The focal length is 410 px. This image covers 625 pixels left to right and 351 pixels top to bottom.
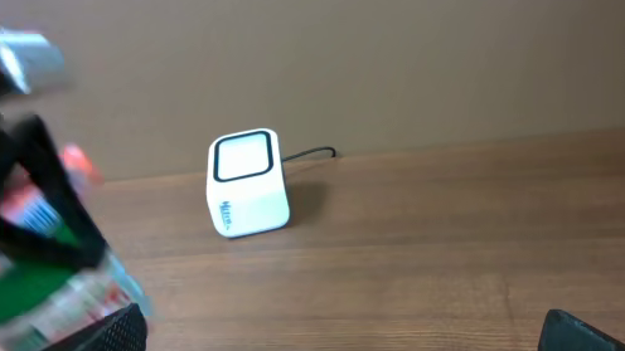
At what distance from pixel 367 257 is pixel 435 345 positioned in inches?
4.86

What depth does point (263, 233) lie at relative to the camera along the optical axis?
1.578ft

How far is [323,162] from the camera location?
0.627 metres

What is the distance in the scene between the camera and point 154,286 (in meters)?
0.433

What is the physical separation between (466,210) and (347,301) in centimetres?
17.9

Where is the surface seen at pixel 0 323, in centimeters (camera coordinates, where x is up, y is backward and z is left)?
(-7.5, -21.5, 15.6)

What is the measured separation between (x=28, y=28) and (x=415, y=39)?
0.560 meters

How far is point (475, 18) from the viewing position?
1.684ft

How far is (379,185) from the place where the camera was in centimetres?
53.0

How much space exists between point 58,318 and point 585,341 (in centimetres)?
24.6

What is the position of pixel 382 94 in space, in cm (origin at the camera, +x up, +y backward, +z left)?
(11.5, -58.1, -10.1)

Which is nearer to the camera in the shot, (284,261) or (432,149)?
(284,261)

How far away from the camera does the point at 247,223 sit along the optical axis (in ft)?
1.562

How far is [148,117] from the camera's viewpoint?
663 millimetres

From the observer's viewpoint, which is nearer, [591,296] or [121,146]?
[591,296]

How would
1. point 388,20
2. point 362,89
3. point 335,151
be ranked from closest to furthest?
point 388,20 < point 362,89 < point 335,151

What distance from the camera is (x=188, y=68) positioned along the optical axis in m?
0.614

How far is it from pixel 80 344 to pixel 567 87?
61.9 cm

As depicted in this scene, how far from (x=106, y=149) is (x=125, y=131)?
5.3cm

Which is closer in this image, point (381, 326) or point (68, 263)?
point (68, 263)

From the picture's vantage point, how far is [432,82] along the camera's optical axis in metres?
0.560

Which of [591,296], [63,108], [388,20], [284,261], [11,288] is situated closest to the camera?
[11,288]

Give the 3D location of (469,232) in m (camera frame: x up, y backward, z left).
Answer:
(-0.058, -0.405, -0.160)
